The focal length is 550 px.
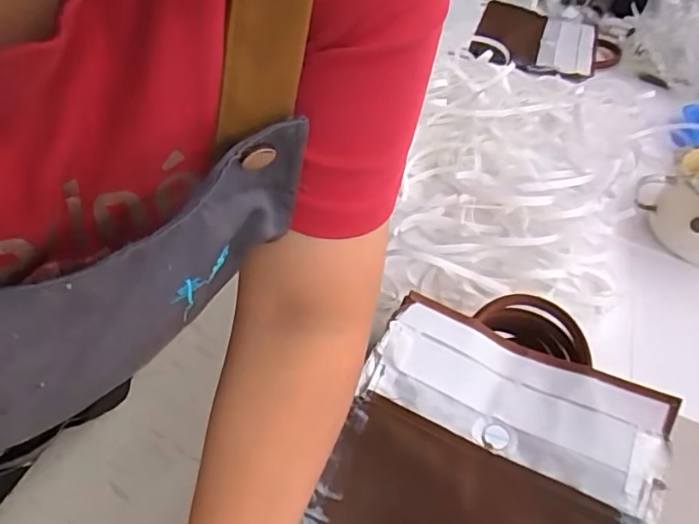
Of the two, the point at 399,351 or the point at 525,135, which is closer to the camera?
the point at 399,351

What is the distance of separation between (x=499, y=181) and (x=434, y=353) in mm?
271

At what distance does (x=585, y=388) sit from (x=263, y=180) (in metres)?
0.355

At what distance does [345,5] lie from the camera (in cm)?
19.9

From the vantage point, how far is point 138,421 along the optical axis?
0.444 m

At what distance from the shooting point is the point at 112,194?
0.665 feet

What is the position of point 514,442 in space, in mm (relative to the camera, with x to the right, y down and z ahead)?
(131, 146, 444)

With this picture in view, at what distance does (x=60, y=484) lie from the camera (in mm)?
408

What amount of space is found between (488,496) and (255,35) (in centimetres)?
36.8

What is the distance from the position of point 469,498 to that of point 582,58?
0.916 metres

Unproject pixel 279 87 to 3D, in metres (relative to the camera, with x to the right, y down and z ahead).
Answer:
(-0.026, -0.064, 0.202)

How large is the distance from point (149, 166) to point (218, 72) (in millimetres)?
43

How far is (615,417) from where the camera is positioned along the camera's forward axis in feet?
1.474

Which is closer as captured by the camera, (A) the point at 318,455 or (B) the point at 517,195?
(A) the point at 318,455

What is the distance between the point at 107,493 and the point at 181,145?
1.078ft

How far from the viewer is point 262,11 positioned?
0.625 ft

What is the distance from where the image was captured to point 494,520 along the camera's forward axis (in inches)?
16.00

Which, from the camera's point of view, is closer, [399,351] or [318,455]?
[318,455]

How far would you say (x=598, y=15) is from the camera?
1181mm

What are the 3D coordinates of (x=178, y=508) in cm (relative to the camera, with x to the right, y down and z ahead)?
(-13.2, 19.0, 40.8)

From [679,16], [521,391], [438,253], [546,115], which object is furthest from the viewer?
[679,16]

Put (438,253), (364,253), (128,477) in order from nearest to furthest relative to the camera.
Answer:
(364,253) → (128,477) → (438,253)

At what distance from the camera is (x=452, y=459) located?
1.403 ft
